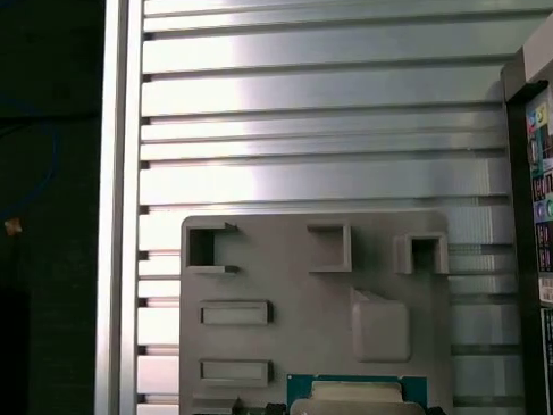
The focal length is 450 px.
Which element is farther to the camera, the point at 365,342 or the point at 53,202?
the point at 53,202

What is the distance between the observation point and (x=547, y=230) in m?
0.300

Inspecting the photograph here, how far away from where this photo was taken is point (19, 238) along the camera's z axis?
4.371ft

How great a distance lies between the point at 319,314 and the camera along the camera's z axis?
0.360 metres

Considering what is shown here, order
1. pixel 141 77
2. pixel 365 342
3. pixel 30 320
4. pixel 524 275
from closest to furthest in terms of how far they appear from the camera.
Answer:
pixel 365 342 → pixel 524 275 → pixel 141 77 → pixel 30 320

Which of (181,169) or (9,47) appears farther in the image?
(9,47)

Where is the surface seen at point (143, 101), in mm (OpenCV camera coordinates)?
(-117, -93, 402)

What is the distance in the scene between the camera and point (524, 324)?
32.7 cm

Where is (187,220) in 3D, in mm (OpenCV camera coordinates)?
(-72, 10, 369)

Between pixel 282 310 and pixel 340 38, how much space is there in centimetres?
23.7

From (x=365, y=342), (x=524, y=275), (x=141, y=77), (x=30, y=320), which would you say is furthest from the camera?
(x=30, y=320)

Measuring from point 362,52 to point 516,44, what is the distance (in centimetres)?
12.7

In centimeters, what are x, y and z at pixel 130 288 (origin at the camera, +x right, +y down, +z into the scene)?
(-12.1, 6.7, 37.4)

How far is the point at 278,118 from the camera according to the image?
0.386 metres

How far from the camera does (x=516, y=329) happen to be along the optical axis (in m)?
0.347

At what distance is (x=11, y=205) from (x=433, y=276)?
4.415 feet

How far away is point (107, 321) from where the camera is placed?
0.373 m

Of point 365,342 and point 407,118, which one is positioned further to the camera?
point 407,118

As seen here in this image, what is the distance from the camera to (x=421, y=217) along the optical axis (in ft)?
1.176

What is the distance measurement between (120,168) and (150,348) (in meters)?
0.157

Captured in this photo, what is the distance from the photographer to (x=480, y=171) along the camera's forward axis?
361 mm

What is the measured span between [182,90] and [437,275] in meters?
0.267

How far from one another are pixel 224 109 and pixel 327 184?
11.1cm
